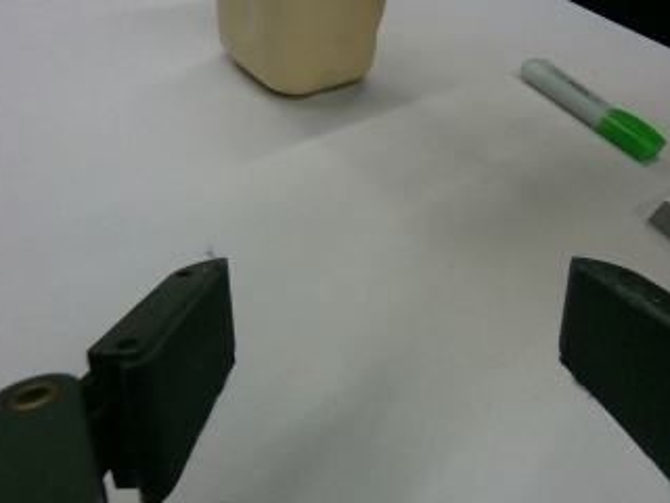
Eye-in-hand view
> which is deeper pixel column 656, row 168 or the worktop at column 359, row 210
pixel column 656, row 168
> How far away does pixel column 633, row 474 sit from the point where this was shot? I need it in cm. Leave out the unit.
15.3
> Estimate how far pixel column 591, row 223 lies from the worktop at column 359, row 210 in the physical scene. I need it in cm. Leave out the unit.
13.3
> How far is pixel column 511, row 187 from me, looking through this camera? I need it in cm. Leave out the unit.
25.8
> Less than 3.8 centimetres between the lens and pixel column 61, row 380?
nope
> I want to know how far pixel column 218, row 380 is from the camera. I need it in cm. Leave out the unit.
9.0
